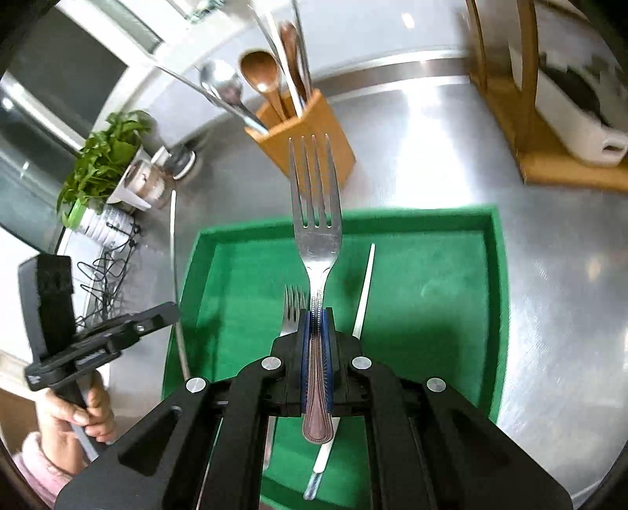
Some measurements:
1. Estimate the distance from the camera to the holder at [318, 119]. A rough figure will do.
It's 196 mm away.
2. How far do you reckon the point at [493, 159] is from the tray at [431, 294]? A rough figure will do.
~167 mm
3. the slim pale utensil at [364, 290] or the point at [199, 361] nearer to camera
The slim pale utensil at [364, 290] is the nearer one.
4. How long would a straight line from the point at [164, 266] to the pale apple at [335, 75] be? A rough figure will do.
I can't see the pale apple here.
5. At what distance from the camera does the point at [393, 325] appear? A rough figure will do.
I'd estimate 174 mm.
